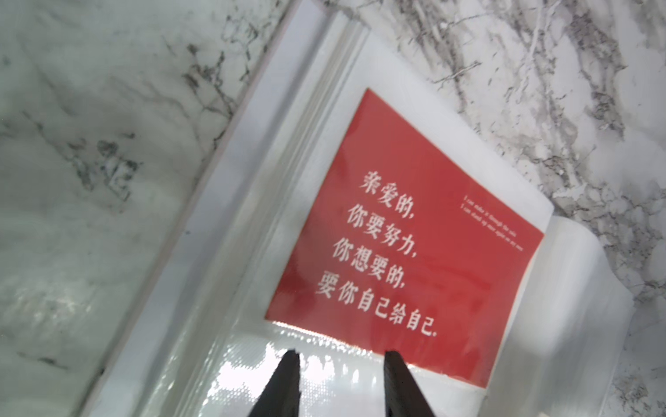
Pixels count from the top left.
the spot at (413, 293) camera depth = 14 centimeters
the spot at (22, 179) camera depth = 9 centimeters
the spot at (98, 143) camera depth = 9 centimeters
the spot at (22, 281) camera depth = 9 centimeters
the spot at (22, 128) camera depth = 9 centimeters
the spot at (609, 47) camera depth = 22 centimeters
